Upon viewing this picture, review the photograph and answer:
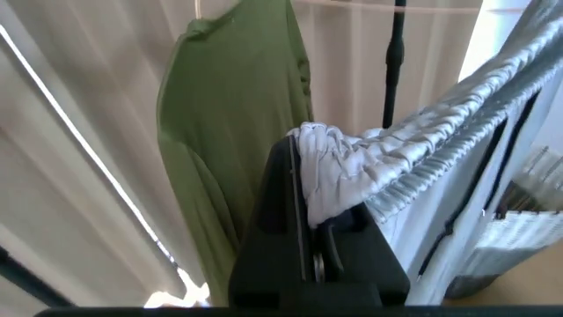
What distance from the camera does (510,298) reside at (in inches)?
36.50

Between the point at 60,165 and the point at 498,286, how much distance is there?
4.358ft

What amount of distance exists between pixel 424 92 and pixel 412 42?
0.236 m

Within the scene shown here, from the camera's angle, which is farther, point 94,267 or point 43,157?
point 94,267

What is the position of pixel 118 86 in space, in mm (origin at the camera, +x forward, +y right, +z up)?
(576, -328, 145)

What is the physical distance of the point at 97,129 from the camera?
576mm

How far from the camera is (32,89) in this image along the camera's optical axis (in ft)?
1.601

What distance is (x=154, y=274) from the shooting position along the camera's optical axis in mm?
898

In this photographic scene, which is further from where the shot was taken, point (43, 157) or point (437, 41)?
point (437, 41)

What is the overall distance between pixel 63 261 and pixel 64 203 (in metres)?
0.167

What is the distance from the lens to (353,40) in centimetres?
77.5

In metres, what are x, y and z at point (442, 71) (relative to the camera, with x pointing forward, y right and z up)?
(0.992, 0.575, 0.303)

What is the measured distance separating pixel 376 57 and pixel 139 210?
0.782 metres

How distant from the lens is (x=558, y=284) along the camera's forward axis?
0.940m

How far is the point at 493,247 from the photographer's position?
2.326 feet

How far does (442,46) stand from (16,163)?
1173 millimetres

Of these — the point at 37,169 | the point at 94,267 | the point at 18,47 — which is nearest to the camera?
the point at 18,47

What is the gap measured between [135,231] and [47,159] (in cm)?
27.4

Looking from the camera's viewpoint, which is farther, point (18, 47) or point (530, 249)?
point (530, 249)

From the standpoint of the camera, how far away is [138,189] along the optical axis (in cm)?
70.2

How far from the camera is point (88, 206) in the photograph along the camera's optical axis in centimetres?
68.0

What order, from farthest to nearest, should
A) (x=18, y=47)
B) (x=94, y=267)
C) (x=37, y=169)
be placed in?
(x=94, y=267) → (x=37, y=169) → (x=18, y=47)

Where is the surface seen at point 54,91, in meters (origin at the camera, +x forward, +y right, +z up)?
(0.504, -0.404, 0.120)
